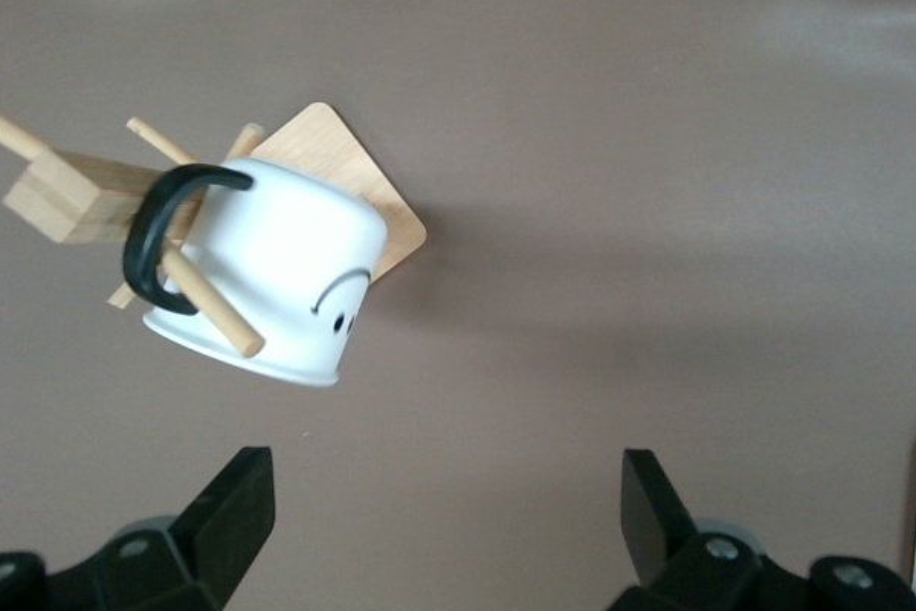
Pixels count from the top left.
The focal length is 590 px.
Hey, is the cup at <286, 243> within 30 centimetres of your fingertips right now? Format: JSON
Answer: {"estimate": true}
